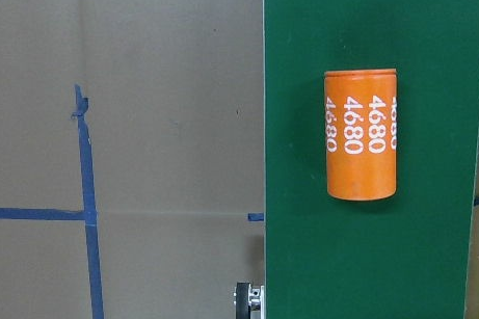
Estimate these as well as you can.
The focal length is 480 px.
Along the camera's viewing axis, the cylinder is 29 cm out.
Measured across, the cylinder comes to 5 cm.
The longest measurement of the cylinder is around 8 cm.
